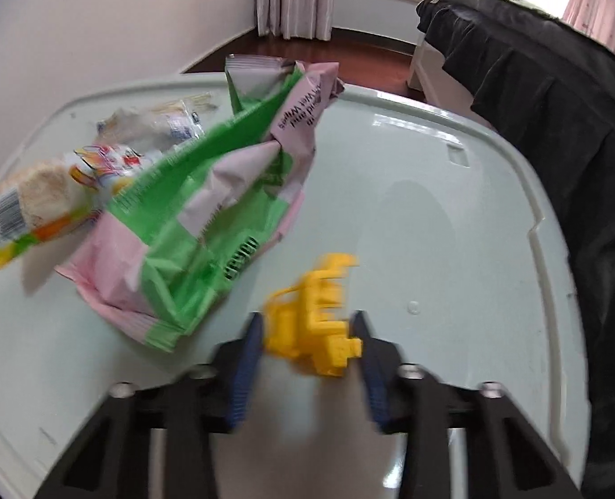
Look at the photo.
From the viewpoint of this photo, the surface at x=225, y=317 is 12.5 cm away.
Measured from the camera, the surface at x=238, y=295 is 13.2 cm away.
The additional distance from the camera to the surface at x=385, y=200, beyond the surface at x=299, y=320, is 6.9 cm.
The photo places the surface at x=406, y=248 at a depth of 15.2 cm.
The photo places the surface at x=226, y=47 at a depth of 111.4 cm.
